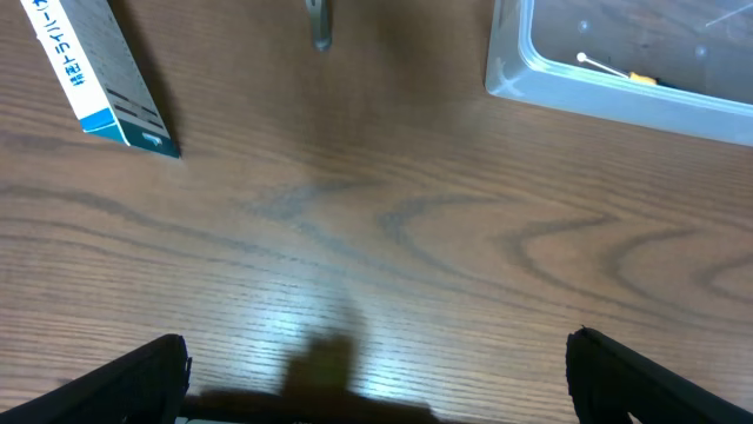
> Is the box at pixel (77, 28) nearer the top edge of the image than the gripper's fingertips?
Yes.
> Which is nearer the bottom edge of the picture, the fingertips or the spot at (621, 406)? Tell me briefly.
The spot at (621, 406) is nearer the bottom of the picture than the fingertips.
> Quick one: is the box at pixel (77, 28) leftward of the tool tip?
Yes
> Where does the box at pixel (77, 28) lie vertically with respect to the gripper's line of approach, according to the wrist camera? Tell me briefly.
Should be 2.8 in up.
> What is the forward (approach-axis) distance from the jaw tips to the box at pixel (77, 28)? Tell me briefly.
Estimated 7.7 in.
